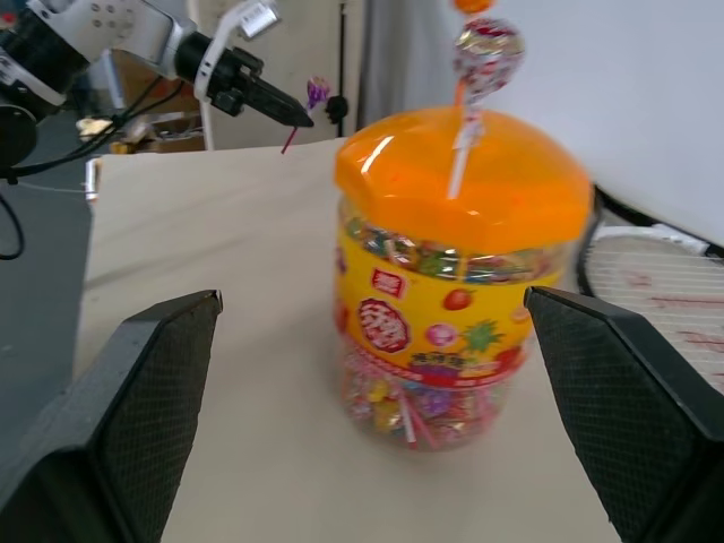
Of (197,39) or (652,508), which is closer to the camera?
(652,508)

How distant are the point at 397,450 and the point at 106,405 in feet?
0.933

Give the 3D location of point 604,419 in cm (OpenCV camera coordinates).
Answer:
(4.1, 2.5, 7.3)

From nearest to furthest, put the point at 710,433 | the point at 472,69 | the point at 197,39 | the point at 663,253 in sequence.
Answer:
1. the point at 710,433
2. the point at 472,69
3. the point at 197,39
4. the point at 663,253

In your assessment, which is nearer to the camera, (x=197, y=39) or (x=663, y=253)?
(x=197, y=39)

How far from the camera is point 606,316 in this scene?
0.075 metres

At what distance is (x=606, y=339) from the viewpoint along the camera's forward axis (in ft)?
0.239

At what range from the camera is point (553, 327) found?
3.60 inches

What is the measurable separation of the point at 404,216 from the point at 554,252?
81 millimetres

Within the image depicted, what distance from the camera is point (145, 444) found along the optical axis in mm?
65

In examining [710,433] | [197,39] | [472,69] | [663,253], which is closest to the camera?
[710,433]

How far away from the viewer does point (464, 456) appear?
31.3 cm

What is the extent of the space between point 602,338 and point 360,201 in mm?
171

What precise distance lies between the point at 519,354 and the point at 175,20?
408mm

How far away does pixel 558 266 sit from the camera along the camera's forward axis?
0.237 m

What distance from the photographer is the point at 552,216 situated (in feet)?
0.693

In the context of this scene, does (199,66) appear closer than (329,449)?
No

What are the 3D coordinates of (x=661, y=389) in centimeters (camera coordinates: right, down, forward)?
(4.3, 1.7, 6.1)

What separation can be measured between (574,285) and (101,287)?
487 millimetres

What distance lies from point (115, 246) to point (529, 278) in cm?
44.5

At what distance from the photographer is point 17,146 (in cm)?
37.4

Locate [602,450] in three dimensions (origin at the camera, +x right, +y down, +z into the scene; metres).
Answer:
(0.041, 0.030, 0.073)

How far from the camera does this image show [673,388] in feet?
0.199
